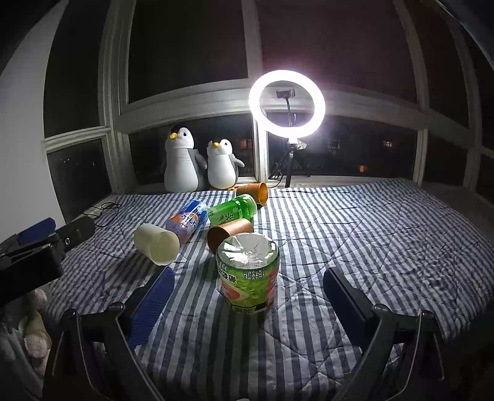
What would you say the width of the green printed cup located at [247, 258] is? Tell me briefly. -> Around 75 millimetres, I'd say.
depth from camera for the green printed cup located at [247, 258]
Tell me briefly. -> I'd estimate 235 millimetres.
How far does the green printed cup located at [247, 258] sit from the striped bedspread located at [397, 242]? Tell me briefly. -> Somewhere around 390 millimetres.
